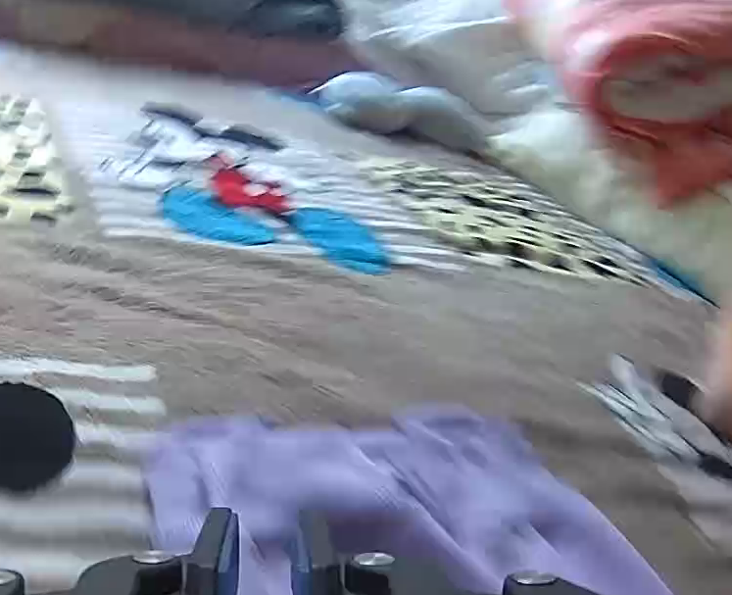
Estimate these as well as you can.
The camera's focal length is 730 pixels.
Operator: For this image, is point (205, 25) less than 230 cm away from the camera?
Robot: yes
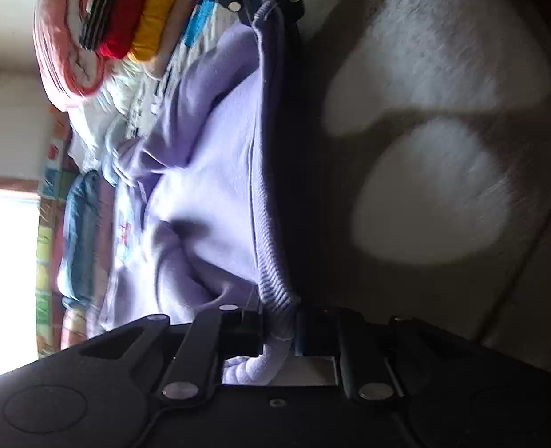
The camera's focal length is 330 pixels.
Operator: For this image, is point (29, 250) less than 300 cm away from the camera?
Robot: yes
